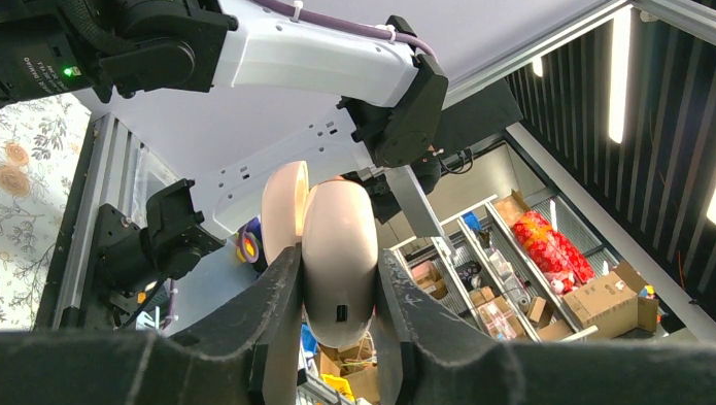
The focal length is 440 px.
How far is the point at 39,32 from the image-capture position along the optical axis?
0.259 m

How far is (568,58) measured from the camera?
12.529 ft

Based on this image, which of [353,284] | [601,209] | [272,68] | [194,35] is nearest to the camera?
[353,284]

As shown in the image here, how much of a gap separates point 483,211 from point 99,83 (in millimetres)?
4595

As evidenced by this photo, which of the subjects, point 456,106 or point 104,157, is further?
point 456,106

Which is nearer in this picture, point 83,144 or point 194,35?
point 194,35

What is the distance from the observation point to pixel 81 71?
27.9cm

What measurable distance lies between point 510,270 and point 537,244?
338 millimetres

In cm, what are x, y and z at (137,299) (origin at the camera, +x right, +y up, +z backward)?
(-26.9, -11.8, -52.9)

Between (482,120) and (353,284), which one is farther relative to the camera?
(482,120)

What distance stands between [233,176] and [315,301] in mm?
376

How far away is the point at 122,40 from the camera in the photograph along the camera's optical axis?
0.878 feet

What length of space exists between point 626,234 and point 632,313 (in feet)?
2.715

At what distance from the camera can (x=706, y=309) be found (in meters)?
3.770

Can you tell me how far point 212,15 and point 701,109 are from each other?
10.959 ft

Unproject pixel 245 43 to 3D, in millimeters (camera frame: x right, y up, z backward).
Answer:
(-80, 112, -310)

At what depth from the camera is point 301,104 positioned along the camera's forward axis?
81.8 centimetres

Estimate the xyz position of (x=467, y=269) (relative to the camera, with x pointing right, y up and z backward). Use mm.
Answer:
(1084, -666, -4449)

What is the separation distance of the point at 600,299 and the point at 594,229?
86.6 centimetres

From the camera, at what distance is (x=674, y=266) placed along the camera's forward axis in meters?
3.868

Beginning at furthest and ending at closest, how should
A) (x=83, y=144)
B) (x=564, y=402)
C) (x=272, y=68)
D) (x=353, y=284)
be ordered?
1. (x=83, y=144)
2. (x=272, y=68)
3. (x=353, y=284)
4. (x=564, y=402)

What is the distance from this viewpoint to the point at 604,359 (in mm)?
33

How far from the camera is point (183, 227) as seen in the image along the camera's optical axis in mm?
465
